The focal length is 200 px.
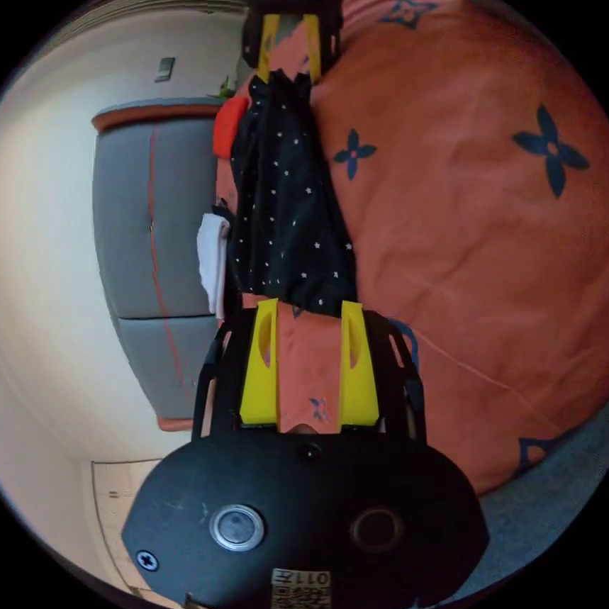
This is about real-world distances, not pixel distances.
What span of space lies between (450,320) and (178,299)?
1.001 meters

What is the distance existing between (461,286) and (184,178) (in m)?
0.900

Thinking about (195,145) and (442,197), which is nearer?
(442,197)

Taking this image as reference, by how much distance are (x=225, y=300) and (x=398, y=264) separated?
1.659 ft

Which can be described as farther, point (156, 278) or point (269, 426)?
point (156, 278)

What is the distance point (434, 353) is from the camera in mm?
151

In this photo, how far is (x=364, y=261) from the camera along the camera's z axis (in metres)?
0.204

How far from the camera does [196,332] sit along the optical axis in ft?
3.179

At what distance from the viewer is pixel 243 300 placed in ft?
1.816

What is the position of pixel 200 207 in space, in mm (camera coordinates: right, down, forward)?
(-423, -393, 689)

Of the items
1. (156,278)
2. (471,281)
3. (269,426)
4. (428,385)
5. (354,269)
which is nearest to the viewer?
(269,426)

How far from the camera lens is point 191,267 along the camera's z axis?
796mm

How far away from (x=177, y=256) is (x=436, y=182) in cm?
91.1

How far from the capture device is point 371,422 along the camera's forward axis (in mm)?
61

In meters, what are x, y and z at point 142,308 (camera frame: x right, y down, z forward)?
(-0.782, 0.026, 0.771)

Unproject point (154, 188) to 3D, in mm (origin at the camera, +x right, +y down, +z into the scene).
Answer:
(-589, -452, 566)

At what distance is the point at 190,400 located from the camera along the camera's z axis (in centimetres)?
115.8

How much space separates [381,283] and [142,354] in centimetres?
122.4

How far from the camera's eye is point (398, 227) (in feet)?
0.536

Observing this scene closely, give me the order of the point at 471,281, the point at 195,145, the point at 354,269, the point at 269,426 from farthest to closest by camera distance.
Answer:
the point at 195,145 > the point at 354,269 > the point at 471,281 > the point at 269,426

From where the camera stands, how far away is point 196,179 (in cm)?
62.4

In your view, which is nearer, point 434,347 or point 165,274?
point 434,347

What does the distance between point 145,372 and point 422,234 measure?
1385 millimetres
